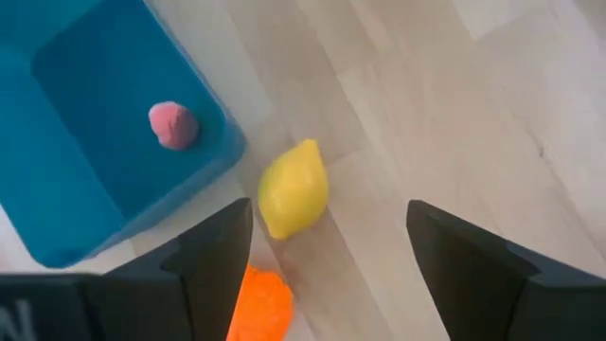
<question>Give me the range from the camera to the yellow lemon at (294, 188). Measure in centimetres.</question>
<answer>~17.9 centimetres.</answer>
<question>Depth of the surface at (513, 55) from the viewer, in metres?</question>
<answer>~0.211 metres.</answer>
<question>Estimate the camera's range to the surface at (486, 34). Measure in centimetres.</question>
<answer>~21.4 centimetres.</answer>
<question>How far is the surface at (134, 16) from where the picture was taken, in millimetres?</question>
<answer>~235 millimetres.</answer>
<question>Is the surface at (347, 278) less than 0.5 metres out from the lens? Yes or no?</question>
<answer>Yes.</answer>
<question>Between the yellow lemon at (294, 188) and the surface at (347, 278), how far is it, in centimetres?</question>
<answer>~8.1 centimetres.</answer>
